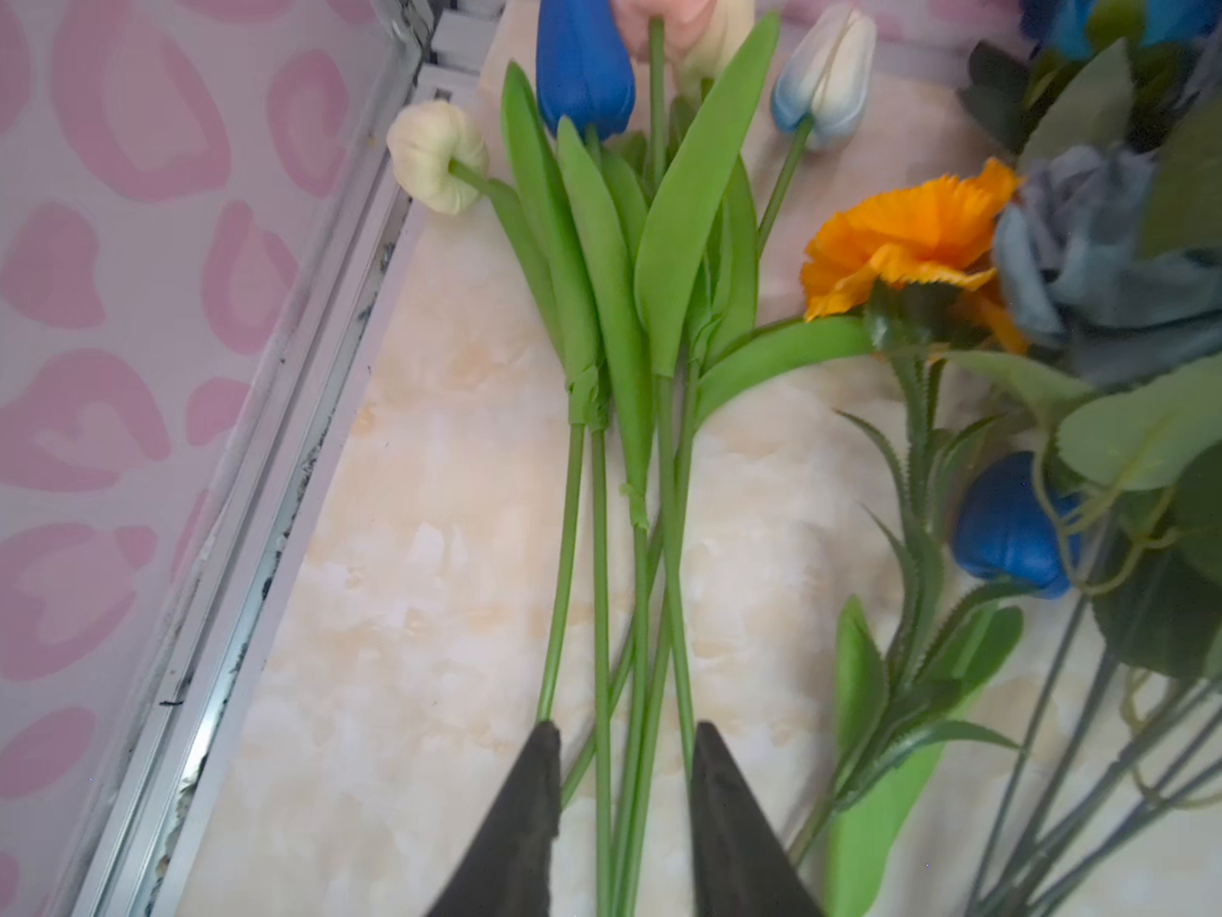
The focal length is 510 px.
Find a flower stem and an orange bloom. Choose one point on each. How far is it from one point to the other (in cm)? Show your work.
Flower stem: at (804, 128), depth: about 18.9 cm
Orange bloom: at (916, 234), depth: about 14.6 cm
Offset across the image: about 5.7 cm
Depth offset = 18.9 - 14.6 = 4.3 cm
Distance = sqrt(offset across the image^2 + depth offset^2) = sqrt(5.7^2 + 4.3^2) = 7.1 cm
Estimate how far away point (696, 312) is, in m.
0.183
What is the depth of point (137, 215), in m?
0.192
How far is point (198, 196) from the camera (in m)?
0.211
